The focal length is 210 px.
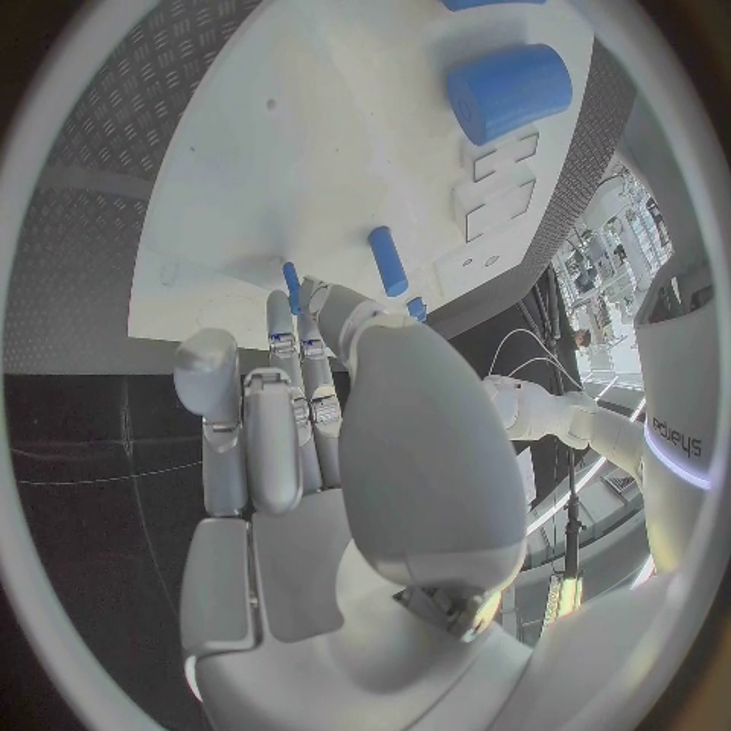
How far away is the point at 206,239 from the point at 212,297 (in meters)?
0.052

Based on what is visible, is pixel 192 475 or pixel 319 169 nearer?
pixel 319 169

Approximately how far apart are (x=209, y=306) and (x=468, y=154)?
0.209 m

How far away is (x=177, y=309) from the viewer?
0.404 feet

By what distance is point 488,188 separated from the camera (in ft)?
0.354

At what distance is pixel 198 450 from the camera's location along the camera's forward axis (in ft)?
1.866

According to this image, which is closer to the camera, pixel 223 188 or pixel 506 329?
pixel 223 188

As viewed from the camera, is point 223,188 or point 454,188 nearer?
point 223,188

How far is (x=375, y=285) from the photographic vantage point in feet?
0.700

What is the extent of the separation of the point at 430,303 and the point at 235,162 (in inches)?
12.11

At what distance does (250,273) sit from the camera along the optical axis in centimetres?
13.3

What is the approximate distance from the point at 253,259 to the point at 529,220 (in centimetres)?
29.3

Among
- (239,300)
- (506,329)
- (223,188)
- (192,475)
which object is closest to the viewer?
(223,188)

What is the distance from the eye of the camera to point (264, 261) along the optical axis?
0.423 feet

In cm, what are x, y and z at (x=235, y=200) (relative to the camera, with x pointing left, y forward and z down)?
(6.4, 8.2, -6.8)

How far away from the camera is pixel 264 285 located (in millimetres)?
151

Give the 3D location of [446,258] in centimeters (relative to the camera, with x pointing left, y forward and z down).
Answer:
(-9.8, 20.4, -9.5)

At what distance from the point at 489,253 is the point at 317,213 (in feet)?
0.725

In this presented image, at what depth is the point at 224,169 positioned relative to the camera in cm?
6.7

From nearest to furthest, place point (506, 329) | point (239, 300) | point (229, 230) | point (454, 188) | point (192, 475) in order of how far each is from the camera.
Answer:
1. point (229, 230)
2. point (454, 188)
3. point (239, 300)
4. point (192, 475)
5. point (506, 329)

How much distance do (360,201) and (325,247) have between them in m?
0.039

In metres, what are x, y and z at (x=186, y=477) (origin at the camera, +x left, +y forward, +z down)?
(0.580, 0.512, 0.304)

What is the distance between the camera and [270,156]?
0.236 feet
